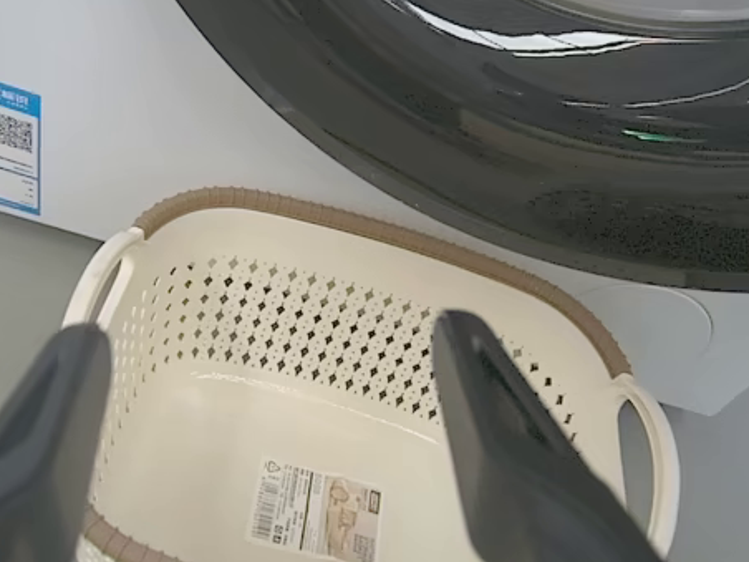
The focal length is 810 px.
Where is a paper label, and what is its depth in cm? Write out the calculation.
Pixel: (315, 509)
Opposite edges: (255, 499), (378, 527)
Size in the image = sqrt((378 - 255)^2 + (527 - 499)^2) = 126 px
Physical size ≈ 7.5 cm
Depth = focal length * physical size / size in the image = 810 * 7.5 / 126 = 48.2 cm
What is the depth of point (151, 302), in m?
0.473
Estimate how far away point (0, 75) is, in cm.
47.4
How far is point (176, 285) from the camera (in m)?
0.481
